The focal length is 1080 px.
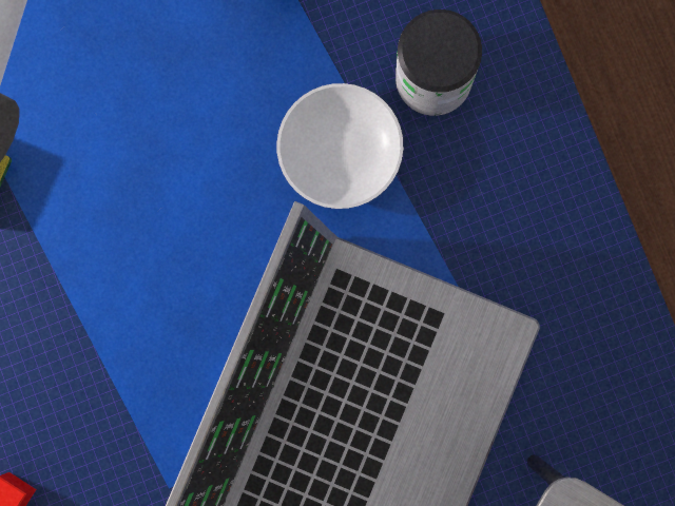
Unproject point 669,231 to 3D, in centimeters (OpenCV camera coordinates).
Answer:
(59.7, -3.9, 193.1)

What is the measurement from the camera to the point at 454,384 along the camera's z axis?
39.85 inches

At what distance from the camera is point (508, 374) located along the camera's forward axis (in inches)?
39.80

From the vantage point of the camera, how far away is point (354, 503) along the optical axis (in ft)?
3.303

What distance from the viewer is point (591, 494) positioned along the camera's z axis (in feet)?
2.500

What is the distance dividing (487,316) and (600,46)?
1.095 metres

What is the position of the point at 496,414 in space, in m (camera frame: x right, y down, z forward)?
(0.149, 0.152, 1.009)

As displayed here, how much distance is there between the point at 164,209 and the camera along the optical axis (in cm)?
104.7

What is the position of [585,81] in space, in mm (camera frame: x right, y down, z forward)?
(453, -312, 1957)

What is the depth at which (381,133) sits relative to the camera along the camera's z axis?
3.398 feet

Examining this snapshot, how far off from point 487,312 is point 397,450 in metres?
0.155

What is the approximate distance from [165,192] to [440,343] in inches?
11.92

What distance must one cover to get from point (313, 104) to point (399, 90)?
0.083 metres

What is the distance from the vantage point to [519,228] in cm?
103.3

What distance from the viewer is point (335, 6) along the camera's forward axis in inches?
41.58

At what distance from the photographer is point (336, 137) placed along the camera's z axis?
104.2cm
